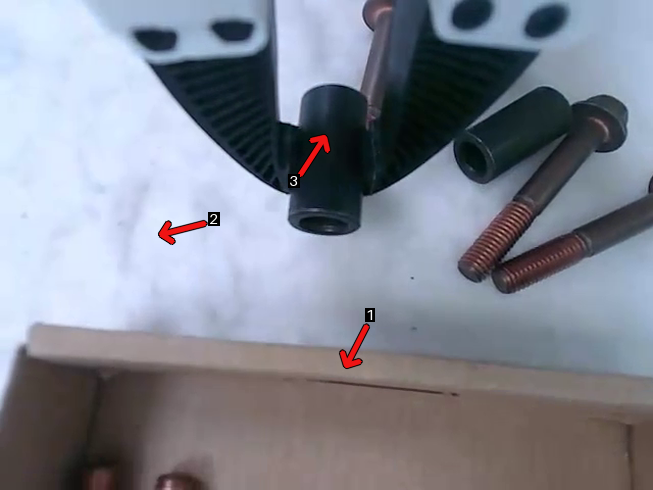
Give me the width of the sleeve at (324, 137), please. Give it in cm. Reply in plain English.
Just about 1.9 cm.

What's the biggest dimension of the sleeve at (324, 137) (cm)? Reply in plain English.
I'd guess 4.0 cm.

